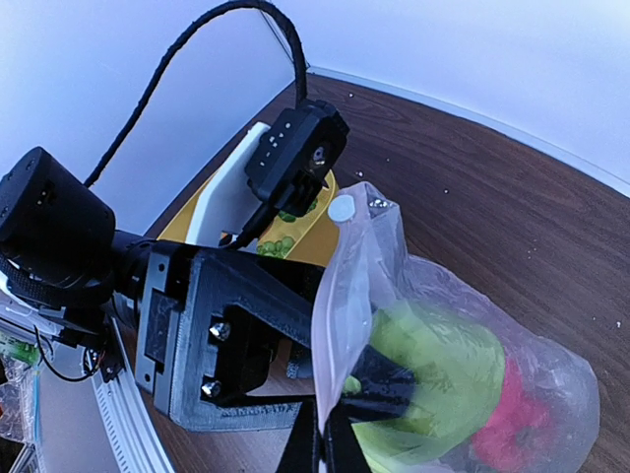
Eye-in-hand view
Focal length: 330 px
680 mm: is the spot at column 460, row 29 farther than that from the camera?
no
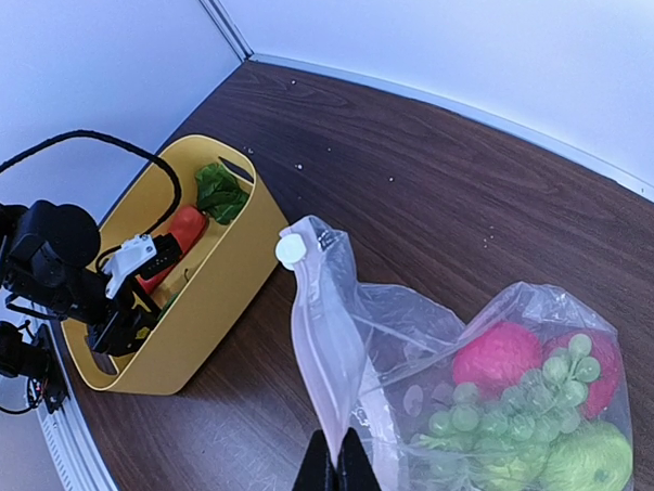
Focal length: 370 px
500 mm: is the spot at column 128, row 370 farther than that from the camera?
no
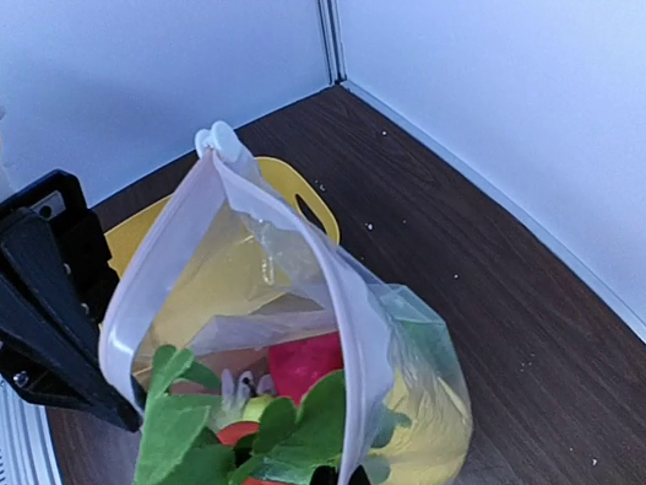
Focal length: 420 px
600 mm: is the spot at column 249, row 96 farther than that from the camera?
yes
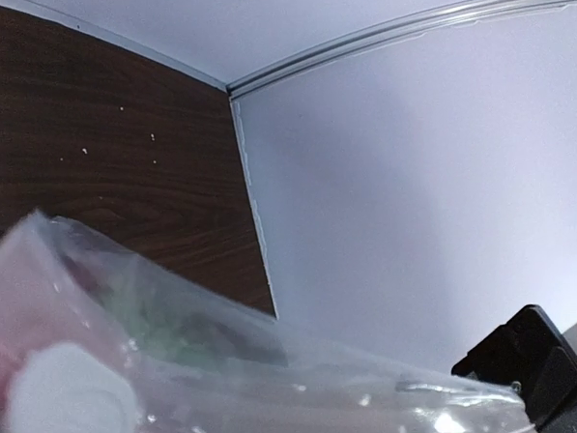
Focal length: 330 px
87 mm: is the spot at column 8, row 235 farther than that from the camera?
yes
